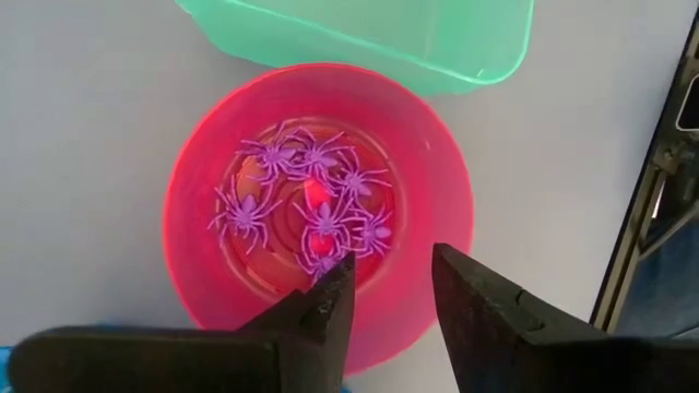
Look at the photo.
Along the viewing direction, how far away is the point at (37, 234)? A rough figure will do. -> I'd say 14 cm.
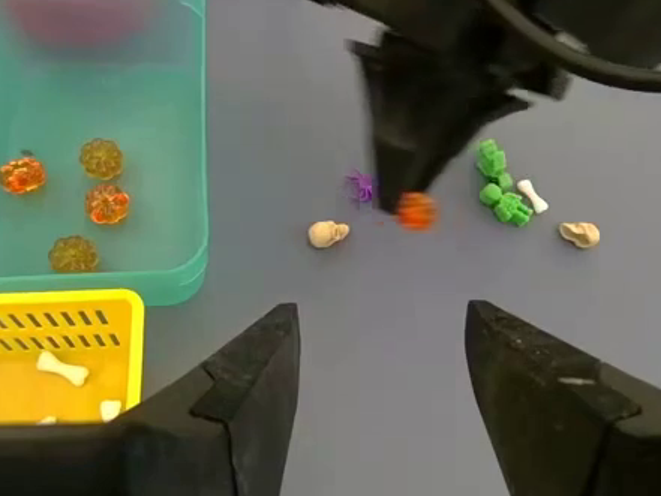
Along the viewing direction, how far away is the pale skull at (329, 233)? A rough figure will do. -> I'd say 28 cm.
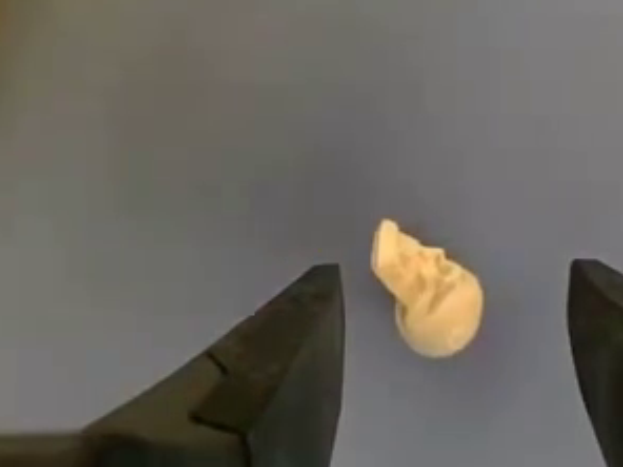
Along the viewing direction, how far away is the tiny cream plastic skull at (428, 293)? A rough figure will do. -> I'd say 12 cm.
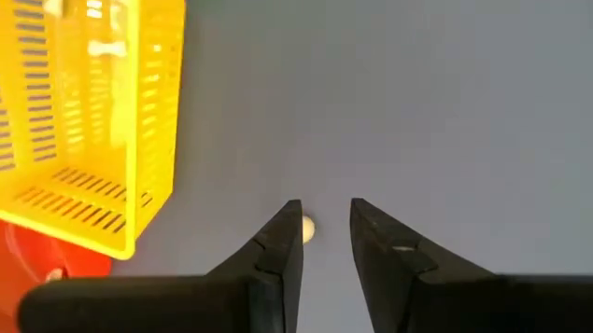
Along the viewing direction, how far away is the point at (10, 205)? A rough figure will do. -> I'd say 18 cm.
